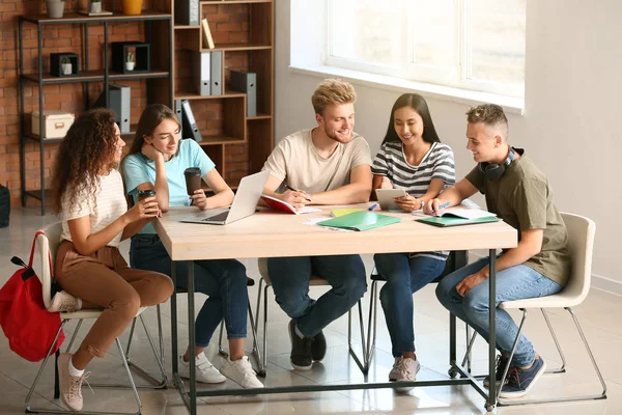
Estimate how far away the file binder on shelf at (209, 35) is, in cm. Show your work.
Edges: (202, 18), (211, 49)
Actual size ~ 24.0 cm
Size in pixels = sqrt((211 - 202)**2 + (49 - 18)**2) = 32 px
Focal length ~ 1510 px
Distance = focal length * actual size / size in pixels = 1510 * 24.0 / 32 = 1132.5 cm
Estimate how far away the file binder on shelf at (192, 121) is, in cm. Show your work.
Edges: (183, 99), (197, 142)
Actual size ~ 33.6 cm
Size in pixels = sqrt((197 - 183)**2 + (142 - 99)**2) = 45 px
Distance = focal length * actual size / size in pixels = 1510 * 33.6 / 45 = 1127.5 cm
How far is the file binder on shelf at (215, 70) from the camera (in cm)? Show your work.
Edges: (216, 50), (216, 95)
Actual size ~ 33.9 cm
Size in pixels = 95 - 50 = 45 px
Distance = focal length * actual size / size in pixels = 1510 * 33.9 / 45 = 1137.5 cm
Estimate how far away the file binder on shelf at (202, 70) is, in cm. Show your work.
Edges: (201, 51), (202, 95)
Actual size ~ 33.0 cm
Size in pixels = sqrt((202 - 201)**2 + (95 - 51)**2) = 44 px
Distance = focal length * actual size / size in pixels = 1510 * 33.0 / 44 = 1132.5 cm
